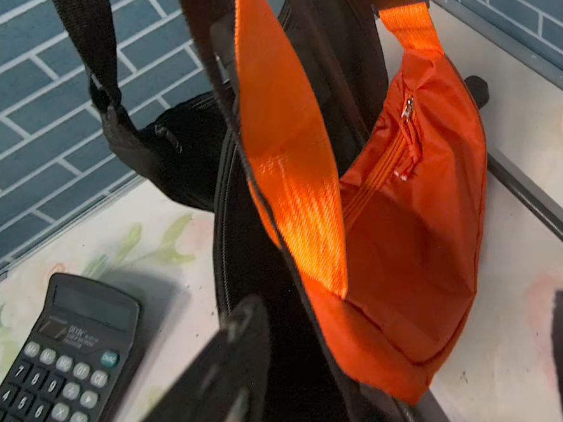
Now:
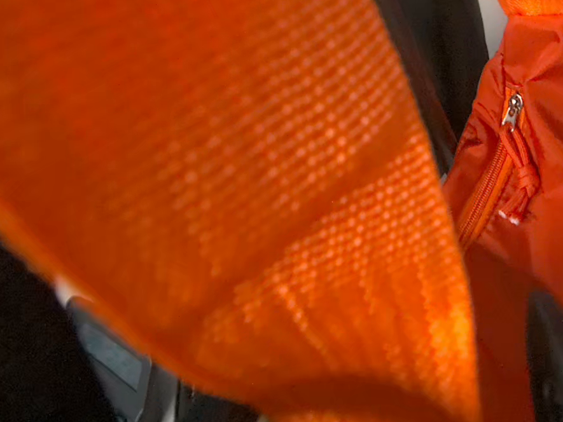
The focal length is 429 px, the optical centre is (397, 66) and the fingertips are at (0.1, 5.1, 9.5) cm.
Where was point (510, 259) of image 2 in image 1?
[398, 201]
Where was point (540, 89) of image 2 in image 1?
[422, 95]
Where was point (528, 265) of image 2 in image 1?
[410, 204]
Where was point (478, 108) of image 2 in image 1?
[387, 106]
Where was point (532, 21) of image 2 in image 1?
[418, 53]
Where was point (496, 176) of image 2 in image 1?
[395, 150]
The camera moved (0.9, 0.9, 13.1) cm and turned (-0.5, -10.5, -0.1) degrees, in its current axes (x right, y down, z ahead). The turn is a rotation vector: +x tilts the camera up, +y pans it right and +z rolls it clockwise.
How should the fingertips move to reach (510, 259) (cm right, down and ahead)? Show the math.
Match in image 1: (398, 201)
Lens distortion: small
Without the rotation = (398, 201) rotated by (0.5, 10.5, 0.1) degrees = (477, 199)
Shift in y = 199 - 259 = -60 px
Pixels from centre = 199 - 66 = 133 px
Depth = (focal length * move down - pixels from centre * move ahead) / shift = (429 * 0.9 - 133 * 13.1) / (-60) = (386.1 - 1742.3) / (-60) = -1356.2 / (-60) = 22.6 cm
Right of the camera ~ 5.9 cm
Down from the camera ~ 9.4 cm
From the fingertips = (right, down, depth) - fingertips = (5.9, 9.4, 22.6) - (0.1, 5.1, 9.5) = (5.8, 4.3, 13.1) cm
Would the fingertips close on that exact spot? no
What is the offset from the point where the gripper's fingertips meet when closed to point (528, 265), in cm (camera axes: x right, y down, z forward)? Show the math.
Match in image 1: (410, 204)
Lens distortion: small
Without the rotation = (410, 204) rotated by (0.5, 10.5, 0.1) degrees = (490, 203)
Shift in y = 203 - 265 = -62 px
Pixels from centre = 203 - 66 = 137 px
Depth = (focal length * move down - pixels from centre * move ahead) / shift = (429 * 0.9 - 137 * 13.1) / (-62) = (386.1 - 1794.7) / (-62) = -1408.6 / (-62) = 22.7 cm
Right of the camera ~ 6.9 cm
Down from the camera ~ 9.7 cm
From the fingertips = (right, down, depth) - fingertips = (6.9, 9.7, 22.7) - (0.1, 5.1, 9.5) = (6.8, 4.6, 13.2) cm
Would the fingertips close on that exact spot? no
